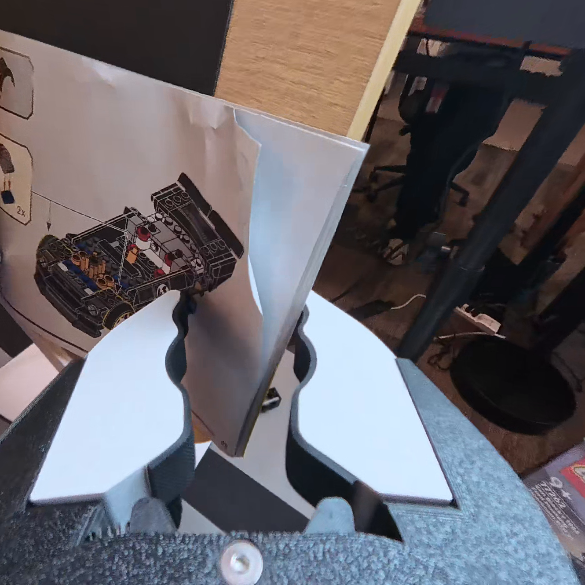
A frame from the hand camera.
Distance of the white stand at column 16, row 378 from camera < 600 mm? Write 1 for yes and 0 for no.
1
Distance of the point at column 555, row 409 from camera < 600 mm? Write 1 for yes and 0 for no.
0
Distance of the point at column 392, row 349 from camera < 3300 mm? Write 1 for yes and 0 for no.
1
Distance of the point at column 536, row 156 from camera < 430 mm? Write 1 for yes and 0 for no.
1
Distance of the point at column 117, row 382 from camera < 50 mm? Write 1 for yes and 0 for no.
0
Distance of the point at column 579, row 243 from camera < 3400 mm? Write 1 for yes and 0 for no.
1
